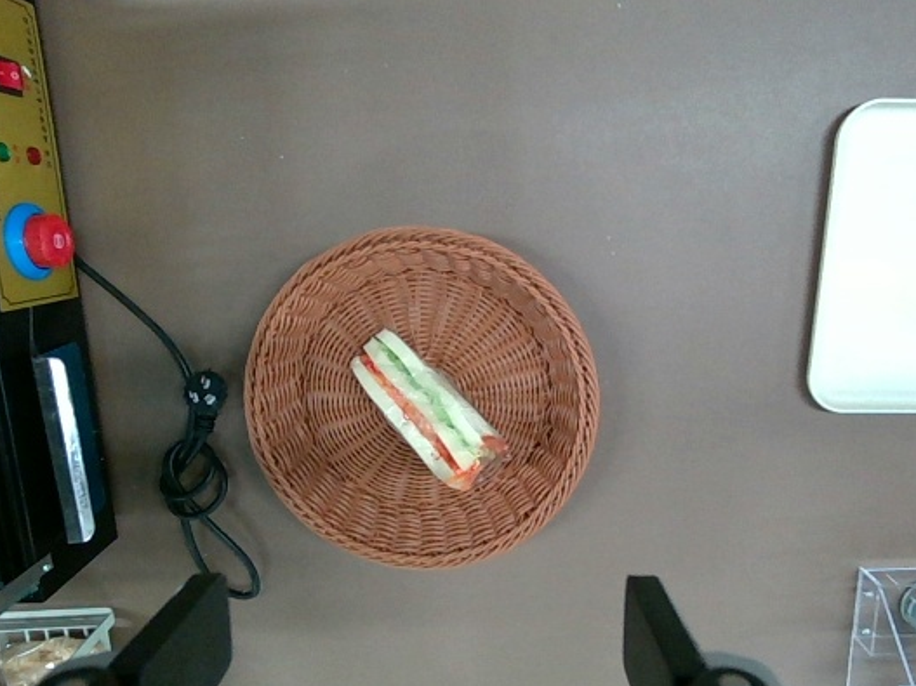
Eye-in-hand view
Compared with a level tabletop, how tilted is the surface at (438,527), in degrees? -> 49
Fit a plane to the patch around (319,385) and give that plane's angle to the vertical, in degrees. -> 88
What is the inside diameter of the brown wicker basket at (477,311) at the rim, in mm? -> 275
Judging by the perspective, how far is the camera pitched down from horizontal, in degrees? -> 79
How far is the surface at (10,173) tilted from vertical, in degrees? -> 2
